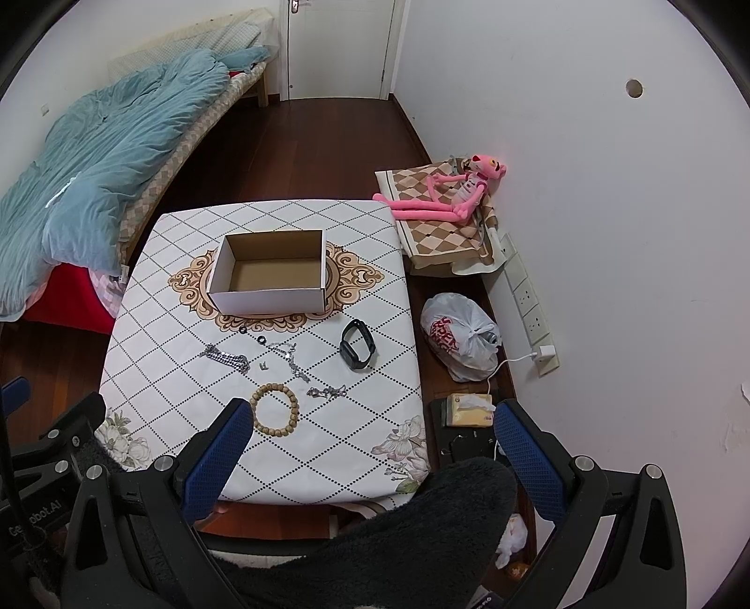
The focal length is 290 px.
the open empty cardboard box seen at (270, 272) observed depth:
48.0 cm
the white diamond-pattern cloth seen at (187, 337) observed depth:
40.7 cm
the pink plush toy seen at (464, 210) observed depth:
79.2 cm
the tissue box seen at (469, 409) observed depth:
75.0 cm
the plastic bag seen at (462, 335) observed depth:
75.9 cm
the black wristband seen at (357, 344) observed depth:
43.8 cm
